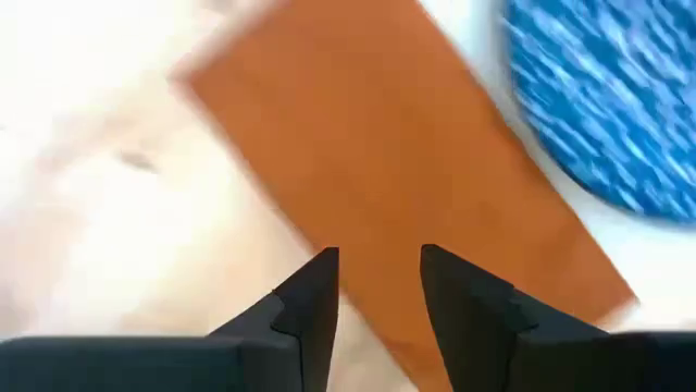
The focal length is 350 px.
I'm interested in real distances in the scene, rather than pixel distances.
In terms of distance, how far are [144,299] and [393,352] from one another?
0.14 m

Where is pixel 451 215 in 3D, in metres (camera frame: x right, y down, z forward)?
(0.053, 0.008, 0.185)

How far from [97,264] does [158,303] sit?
0.131 feet

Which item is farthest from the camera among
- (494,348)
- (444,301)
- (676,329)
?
(676,329)

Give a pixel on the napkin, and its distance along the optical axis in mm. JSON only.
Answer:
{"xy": [381, 163], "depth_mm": 183}

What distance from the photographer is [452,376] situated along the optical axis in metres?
0.08

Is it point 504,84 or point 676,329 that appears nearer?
point 504,84

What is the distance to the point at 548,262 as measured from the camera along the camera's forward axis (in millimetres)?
185

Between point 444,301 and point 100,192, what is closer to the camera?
point 444,301

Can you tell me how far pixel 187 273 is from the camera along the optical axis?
0.644ft

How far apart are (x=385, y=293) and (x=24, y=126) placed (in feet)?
0.69

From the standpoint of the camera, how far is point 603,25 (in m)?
0.17

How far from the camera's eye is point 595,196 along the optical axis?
170 millimetres

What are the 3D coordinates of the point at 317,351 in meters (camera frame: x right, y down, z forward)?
(-0.007, 0.031, 0.071)

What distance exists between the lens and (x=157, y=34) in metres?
0.18

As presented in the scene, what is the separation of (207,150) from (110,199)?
61mm

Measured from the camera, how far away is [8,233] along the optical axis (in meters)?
0.19

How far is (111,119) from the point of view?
0.602 feet
